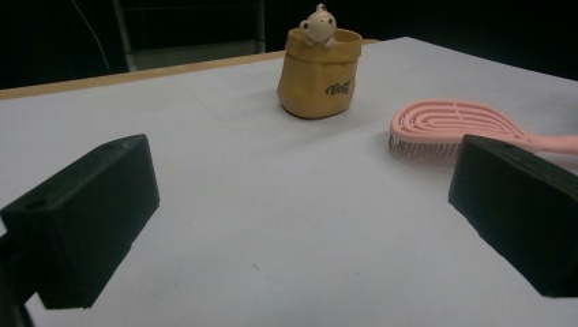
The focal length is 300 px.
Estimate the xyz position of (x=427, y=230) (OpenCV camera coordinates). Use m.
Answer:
(0.090, 0.044, 0.194)

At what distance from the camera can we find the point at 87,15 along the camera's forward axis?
4.270ft

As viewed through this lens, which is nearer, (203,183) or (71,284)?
(71,284)

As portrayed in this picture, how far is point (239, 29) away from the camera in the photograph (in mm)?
1690

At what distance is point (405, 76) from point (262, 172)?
31.8 cm

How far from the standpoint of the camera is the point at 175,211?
195mm

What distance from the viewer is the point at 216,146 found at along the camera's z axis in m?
0.264

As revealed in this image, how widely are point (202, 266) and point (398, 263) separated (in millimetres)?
112

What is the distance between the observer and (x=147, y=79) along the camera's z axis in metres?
0.388

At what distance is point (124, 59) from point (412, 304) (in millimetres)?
1678

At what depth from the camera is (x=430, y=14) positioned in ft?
3.783

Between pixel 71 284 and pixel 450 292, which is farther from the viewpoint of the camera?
pixel 450 292

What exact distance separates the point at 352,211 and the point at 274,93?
0.217 meters

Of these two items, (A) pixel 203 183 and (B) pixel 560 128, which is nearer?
(A) pixel 203 183

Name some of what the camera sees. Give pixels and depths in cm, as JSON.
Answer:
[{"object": "hairbrush", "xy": [453, 126], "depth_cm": 25.0}]

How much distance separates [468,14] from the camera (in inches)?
41.47

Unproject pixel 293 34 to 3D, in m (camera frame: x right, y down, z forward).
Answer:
(0.004, -0.126, 0.288)

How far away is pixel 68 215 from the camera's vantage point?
55 mm
